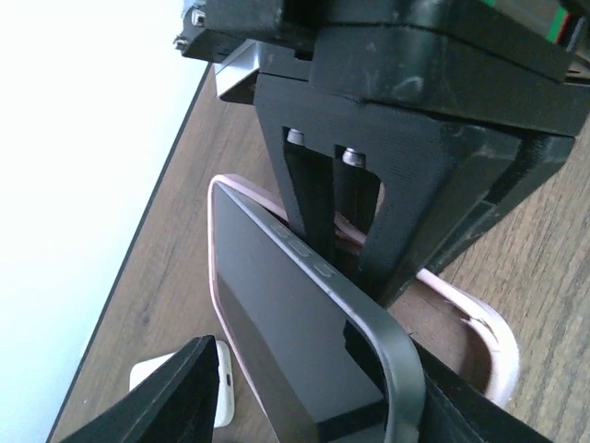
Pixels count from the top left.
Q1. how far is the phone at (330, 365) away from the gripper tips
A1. 1.5cm

